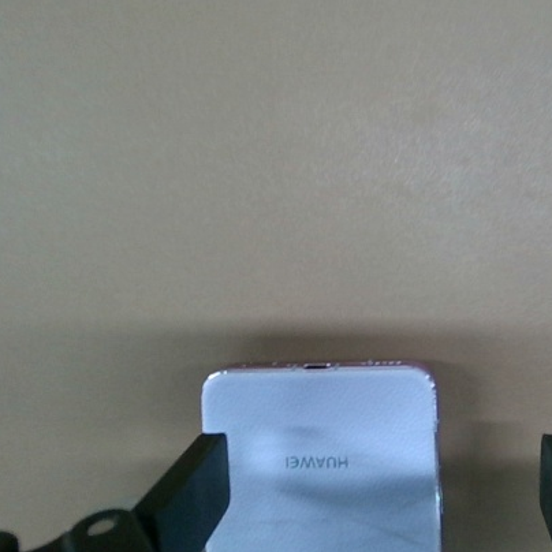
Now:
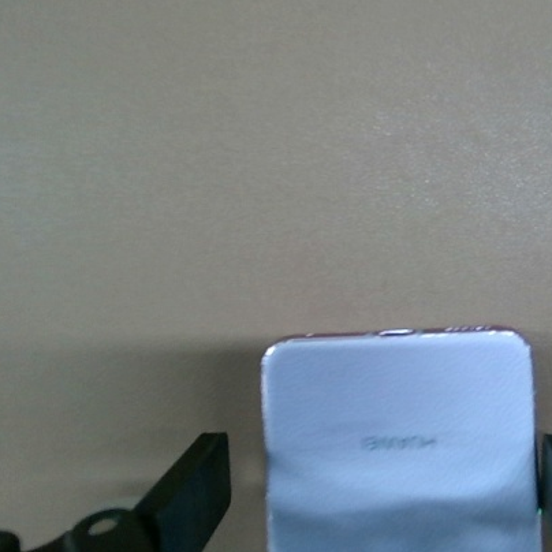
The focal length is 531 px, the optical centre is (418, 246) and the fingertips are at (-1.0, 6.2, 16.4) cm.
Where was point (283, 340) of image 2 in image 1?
[221, 369]
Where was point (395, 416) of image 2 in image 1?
[314, 439]
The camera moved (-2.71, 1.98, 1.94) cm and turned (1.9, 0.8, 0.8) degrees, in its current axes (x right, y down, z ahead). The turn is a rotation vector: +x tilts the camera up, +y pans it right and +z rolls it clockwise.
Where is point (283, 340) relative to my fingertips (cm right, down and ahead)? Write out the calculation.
Match in image 1: (221, 369)
Lens distortion: small
Without the rotation = (221, 369) rotated by (-1.9, -0.8, -0.8) degrees = (213, 391)
Shift in x = 213 − 283 = -70 px
Pixels from centre = 213 − 418 = -205 px
Depth = (focal length × move right − pixels from centre × move ahead) / shift = (531 × (-2.71) − (-205) × 1.94) / (-70) = (-1439.01 − (-397.7)) / (-70) = -1041.31 / (-70) = 14.9 cm
Right of the camera = (x − centre x) × depth / focal length = (283 − 418) × 14.9 / 531 = -3.8 cm
Down from the camera = (y − centre y) × depth / focal length = (340 − 246) × 14.9 / 531 = 2.6 cm
Offset = (right, down, depth) − fingertips = (-3.8, 2.6, 14.9) − (-1.0, 6.2, 16.4) = (-2.8, -3.6, -1.5) cm
Between the fingers? no
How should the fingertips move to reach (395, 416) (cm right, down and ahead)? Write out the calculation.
Match in image 1: (314, 439)
Lens distortion: small
Without the rotation = (314, 439) rotated by (-1.9, -0.8, -0.8) degrees = (308, 461)
Shift in x = 308 − 395 = -87 px
Pixels from centre = 308 − 418 = -110 px
Depth = (focal length × move right − pixels from centre × move ahead) / shift = (531 × (-2.71) − (-110) × 1.94) / (-87) = (-1439.01 − (-213.4)) / (-87) = -1225.61 / (-87) = 14.1 cm
Right of the camera = (x − centre x) × depth / focal length = (395 − 418) × 14.1 / 531 = -0.6 cm
Down from the camera = (y − centre y) × depth / focal length = (416 − 246) × 14.1 / 531 = 4.5 cm
Offset = (right, down, depth) − fingertips = (-0.6, 4.5, 14.1) − (-1.0, 6.2, 16.4) = (0.4, -1.7, -2.3) cm
Between the fingers? no
